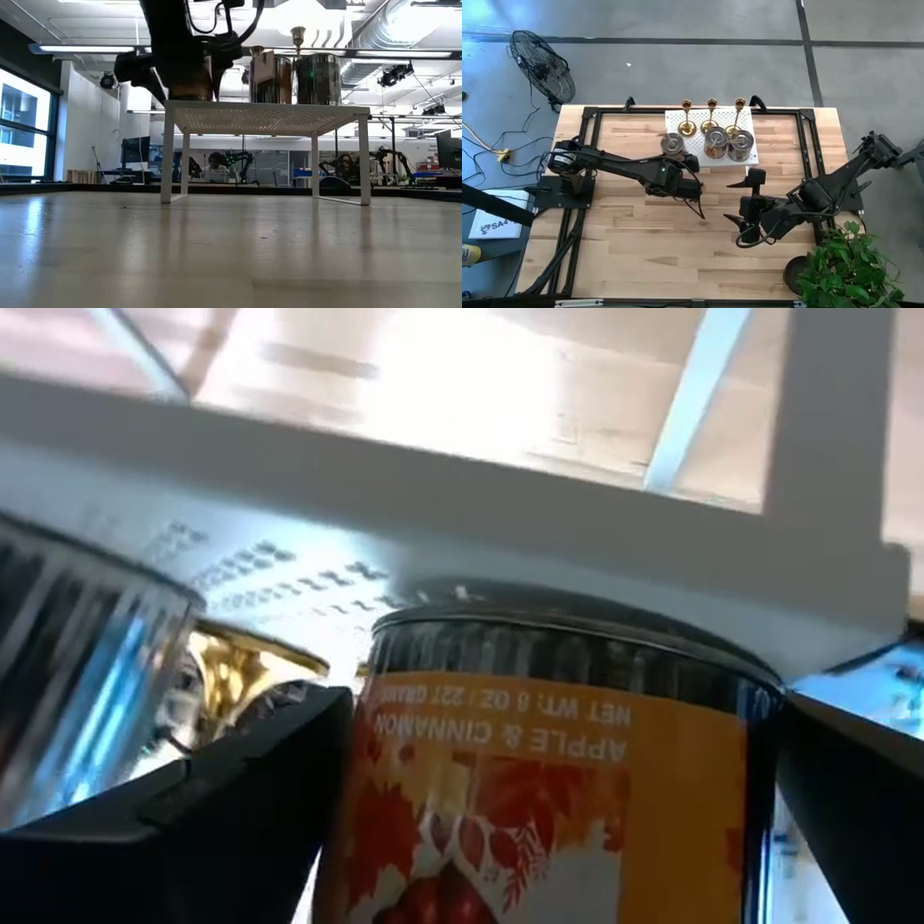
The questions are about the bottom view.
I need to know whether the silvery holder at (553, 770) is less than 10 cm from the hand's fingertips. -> Yes
